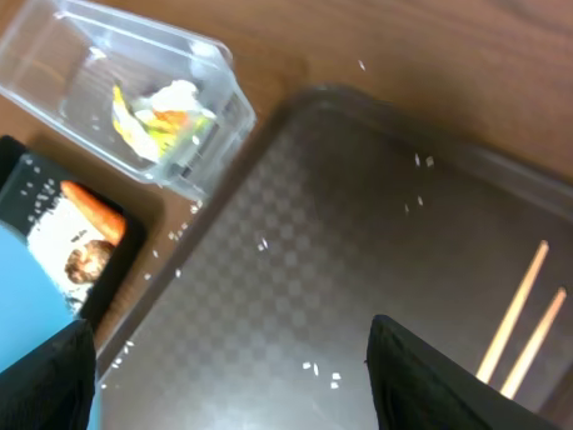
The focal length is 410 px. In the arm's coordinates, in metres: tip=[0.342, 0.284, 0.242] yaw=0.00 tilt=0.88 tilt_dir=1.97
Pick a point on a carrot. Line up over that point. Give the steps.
Carrot: at (105, 219)
Going straight down, the gripper lands at: (369, 357)
Error right in the image ≈ -0.242 m
Error up in the image ≈ 0.131 m
Image right, in the arm's axes = (cos(yaw), sin(yaw)) = (cos(0.00), sin(0.00)) = (1.000, 0.000)
Image up, in the arm's axes = (-sin(yaw), cos(yaw)) = (0.000, 1.000)
Move = error right × image right + error up × image up = -0.242 × (1.000, 0.000) + 0.131 × (0.000, 1.000) = (-0.242, 0.131) m
Target = tip + move = (0.342, 0.284) + (-0.242, 0.131) = (0.100, 0.415) m
Length of the move = √((-0.242)² + 0.131²) = 0.275 m
Lined up already (within 0.02 m)? 0.275 ≥ 0.02, so no
